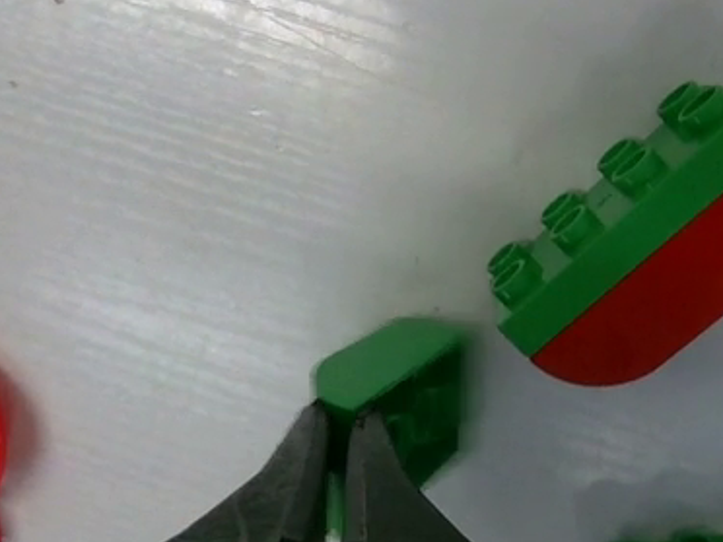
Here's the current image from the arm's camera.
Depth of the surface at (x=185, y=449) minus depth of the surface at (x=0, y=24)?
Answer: 1.0 inches
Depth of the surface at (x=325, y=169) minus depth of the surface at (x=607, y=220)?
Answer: 1.1 inches
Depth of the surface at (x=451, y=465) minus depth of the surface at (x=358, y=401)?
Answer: 1.9 inches
